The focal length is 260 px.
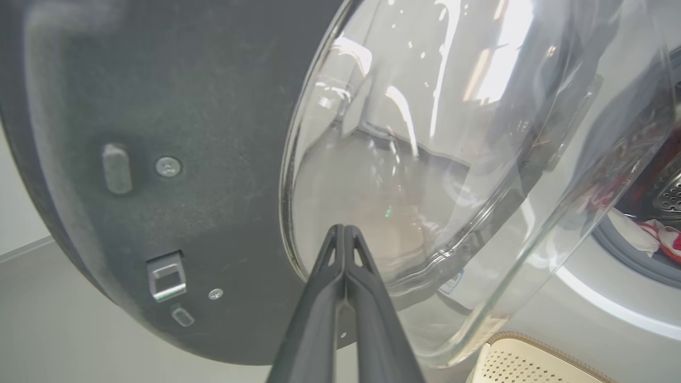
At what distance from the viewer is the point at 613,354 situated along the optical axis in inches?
16.05

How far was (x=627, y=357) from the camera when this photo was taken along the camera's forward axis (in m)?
0.40

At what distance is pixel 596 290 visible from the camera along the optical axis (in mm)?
385

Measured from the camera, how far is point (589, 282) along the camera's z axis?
1.274 ft

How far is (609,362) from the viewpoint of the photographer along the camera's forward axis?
1.369 ft

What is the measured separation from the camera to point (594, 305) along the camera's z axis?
393 millimetres

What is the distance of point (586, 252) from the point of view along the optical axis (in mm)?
382
